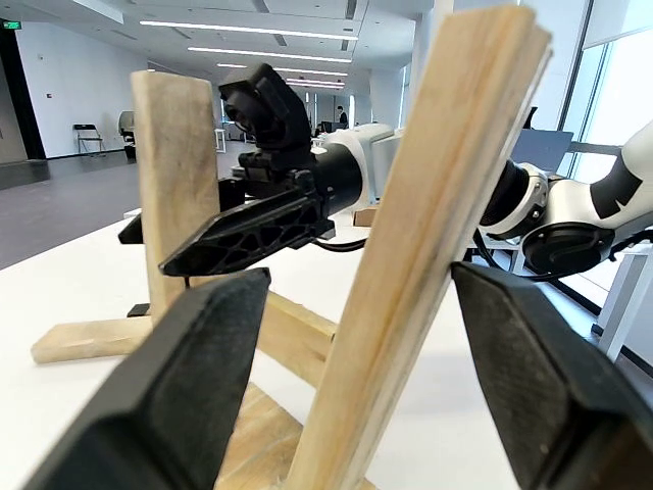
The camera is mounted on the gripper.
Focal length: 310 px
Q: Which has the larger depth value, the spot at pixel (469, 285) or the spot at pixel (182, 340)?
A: the spot at pixel (469, 285)
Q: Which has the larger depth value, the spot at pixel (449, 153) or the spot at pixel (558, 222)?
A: the spot at pixel (558, 222)
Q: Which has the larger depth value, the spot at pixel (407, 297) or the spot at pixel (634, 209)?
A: the spot at pixel (634, 209)
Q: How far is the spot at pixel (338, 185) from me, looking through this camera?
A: 21.7 centimeters
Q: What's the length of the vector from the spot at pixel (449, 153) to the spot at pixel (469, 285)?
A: 3.7 centimeters
